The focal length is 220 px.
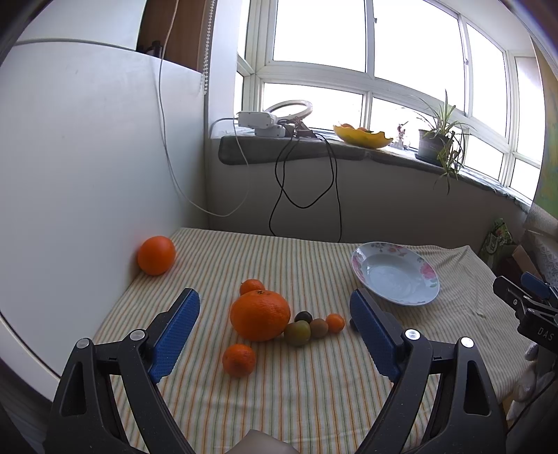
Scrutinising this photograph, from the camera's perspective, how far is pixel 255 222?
2.197ft

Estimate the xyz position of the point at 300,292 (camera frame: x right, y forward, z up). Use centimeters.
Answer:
(3.9, 33.0, -9.5)

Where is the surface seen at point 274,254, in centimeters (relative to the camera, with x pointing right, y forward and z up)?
(0.0, 41.1, -4.2)

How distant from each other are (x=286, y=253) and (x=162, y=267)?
23.2cm

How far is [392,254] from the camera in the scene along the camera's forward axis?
39.3 centimetres

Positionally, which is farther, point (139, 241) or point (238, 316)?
point (139, 241)

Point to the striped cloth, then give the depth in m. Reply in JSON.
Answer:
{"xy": [296, 384], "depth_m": 0.193}

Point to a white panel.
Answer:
(87, 157)

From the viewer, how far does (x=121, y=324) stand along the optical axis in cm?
23.0

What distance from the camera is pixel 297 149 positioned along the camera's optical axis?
55.8cm

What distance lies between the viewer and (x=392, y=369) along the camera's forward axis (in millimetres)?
58

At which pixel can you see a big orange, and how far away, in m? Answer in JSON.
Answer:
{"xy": [260, 315], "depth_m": 0.228}

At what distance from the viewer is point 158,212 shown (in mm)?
390

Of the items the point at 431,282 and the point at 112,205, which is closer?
the point at 112,205

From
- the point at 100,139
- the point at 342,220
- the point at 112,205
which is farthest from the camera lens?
the point at 342,220

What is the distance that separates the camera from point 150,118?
305mm

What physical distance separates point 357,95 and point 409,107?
383mm

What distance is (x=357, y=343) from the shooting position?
24.2 centimetres

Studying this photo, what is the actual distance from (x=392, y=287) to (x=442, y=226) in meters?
0.526

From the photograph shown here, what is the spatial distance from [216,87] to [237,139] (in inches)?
8.04
